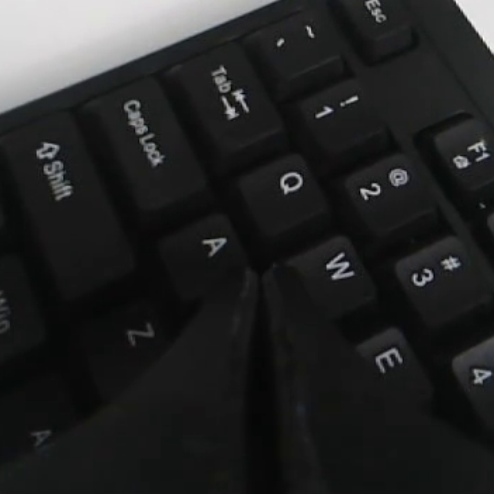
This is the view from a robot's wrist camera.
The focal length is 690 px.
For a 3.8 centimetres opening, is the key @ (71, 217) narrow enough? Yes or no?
Yes

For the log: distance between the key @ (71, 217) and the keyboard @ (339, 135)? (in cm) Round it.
Approx. 6 centimetres

